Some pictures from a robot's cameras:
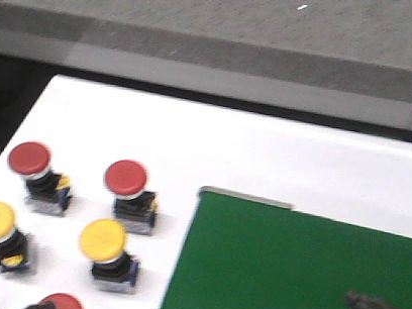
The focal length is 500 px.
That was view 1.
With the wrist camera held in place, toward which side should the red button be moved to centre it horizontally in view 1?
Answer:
right
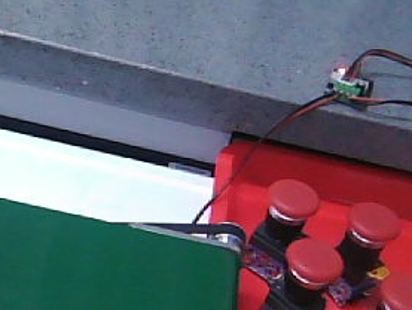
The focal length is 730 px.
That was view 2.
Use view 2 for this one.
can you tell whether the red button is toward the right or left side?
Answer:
right
